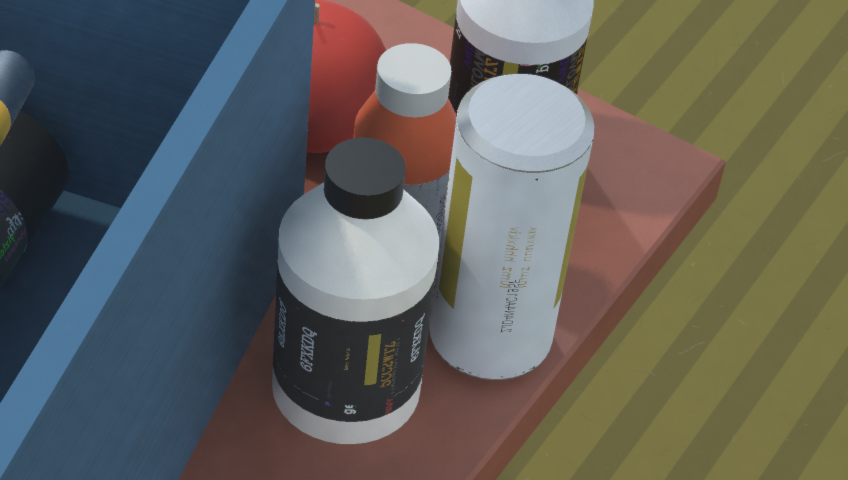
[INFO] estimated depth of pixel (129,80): 85.8 cm
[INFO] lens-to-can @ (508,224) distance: 79.8 cm
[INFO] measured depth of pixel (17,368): 85.3 cm
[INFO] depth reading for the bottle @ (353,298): 77.8 cm
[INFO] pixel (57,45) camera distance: 85.8 cm
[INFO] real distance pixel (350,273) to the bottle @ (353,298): 1.0 cm
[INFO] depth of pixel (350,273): 77.6 cm
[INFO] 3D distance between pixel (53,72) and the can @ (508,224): 21.2 cm
